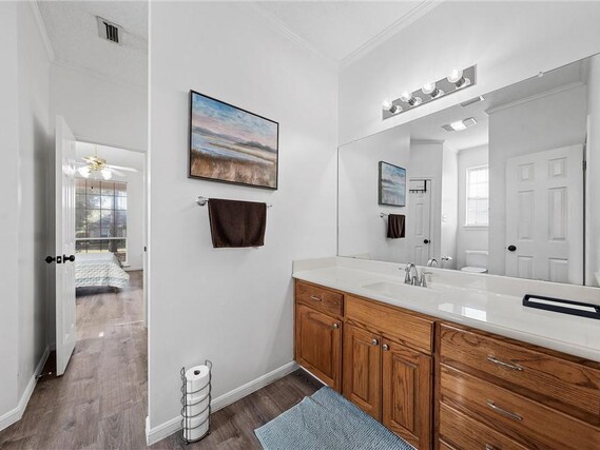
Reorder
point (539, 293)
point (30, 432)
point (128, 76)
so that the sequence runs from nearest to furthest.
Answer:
1. point (539, 293)
2. point (30, 432)
3. point (128, 76)

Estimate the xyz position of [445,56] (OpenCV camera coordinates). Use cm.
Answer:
(98, -113, 171)

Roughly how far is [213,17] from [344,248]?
196cm

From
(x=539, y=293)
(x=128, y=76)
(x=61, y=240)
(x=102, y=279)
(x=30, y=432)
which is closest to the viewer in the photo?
(x=539, y=293)

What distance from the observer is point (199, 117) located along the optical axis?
163cm

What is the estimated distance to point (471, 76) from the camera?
62.0 inches

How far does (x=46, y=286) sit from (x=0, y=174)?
1387mm

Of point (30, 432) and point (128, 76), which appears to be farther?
point (128, 76)

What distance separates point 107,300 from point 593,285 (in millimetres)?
5277

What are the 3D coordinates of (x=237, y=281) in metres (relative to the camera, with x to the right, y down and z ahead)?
(-0.43, 0.40, 1.83)

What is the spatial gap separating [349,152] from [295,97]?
66cm

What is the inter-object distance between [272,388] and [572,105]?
2.49 m

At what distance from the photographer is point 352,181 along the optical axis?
2.35m

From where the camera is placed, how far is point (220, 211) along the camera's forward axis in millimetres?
1676

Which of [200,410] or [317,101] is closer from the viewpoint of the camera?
[200,410]

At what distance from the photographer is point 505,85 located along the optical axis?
144 cm

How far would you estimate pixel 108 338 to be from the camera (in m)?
2.77

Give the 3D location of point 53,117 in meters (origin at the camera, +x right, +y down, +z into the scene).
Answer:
(-2.27, -0.99, 2.49)

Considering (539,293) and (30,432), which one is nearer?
(539,293)

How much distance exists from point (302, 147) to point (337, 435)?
2.00 m

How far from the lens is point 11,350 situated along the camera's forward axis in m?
1.61

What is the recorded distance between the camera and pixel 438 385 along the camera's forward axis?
3.90 ft

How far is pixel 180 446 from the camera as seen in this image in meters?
1.46
